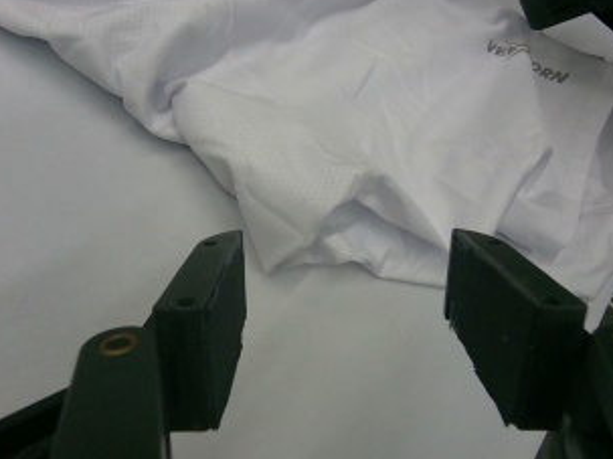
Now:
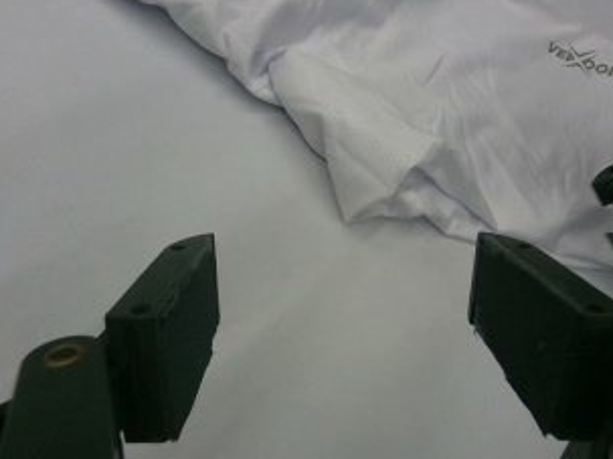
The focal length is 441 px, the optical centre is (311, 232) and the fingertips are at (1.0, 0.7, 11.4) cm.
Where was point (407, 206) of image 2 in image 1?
[332, 253]
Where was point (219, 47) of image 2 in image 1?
[111, 85]
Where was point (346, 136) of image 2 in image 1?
[255, 182]
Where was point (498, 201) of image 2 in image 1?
[443, 224]
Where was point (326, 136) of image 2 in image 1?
[235, 182]
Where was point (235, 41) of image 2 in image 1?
[128, 77]
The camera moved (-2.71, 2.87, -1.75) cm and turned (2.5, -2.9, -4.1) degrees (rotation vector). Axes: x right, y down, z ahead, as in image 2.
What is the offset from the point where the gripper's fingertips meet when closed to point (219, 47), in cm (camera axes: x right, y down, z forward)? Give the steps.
In image 1: (111, 85)
Lens distortion: small
Without the rotation = (111, 85) rotated by (-2.5, 2.9, 4.1) degrees = (150, 96)
Parallax in x = 150 - 219 = -69 px
Pixels from centre = 150 - 311 = -161 px
Depth = (focal length · move right - pixels from centre · move ahead) / parallax = (441 · (-2.71) - (-161) · (-1.75)) / (-69) = (-1195.11 - 281.75) / (-69) = -1476.86 / (-69) = 21.4 cm
Right of the camera = (x - centre x) · depth / focal length = (219 - 311) · 21.4 / 441 = -4.5 cm
Down from the camera = (y - centre y) · depth / focal length = (47 - 232) · 21.4 / 441 = -9.0 cm
Offset = (right, down, depth) - fingertips = (-4.5, -9.0, 21.4) - (1.0, 0.7, 11.4) = (-5.5, -9.7, 10.0) cm
Is that point where the fingertips would close? no
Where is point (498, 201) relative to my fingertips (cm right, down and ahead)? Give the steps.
In image 1: (443, 224)
Lens distortion: small
Without the rotation = (443, 224) rotated by (-2.5, 2.9, 4.1) degrees = (467, 254)
Parallax in y = 254 - 201 = 53 px
Pixels from centre = 254 - 232 = 22 px
Depth = (focal length · move down - pixels from centre · move ahead) / parallax = (441 · 2.87 - 22 · (-1.75)) / 53 = (1265.67 - (-38.5)) / 53 = 1304.17 / 53 = 24.6 cm
Right of the camera = (x - centre x) · depth / focal length = (498 - 311) · 24.6 / 441 = 10.4 cm
Down from the camera = (y - centre y) · depth / focal length = (201 - 232) · 24.6 / 441 = -1.7 cm
Offset = (right, down, depth) - fingertips = (10.4, -1.7, 24.6) - (1.0, 0.7, 11.4) = (9.4, -2.4, 13.2) cm
Is that point where the fingertips would close? no
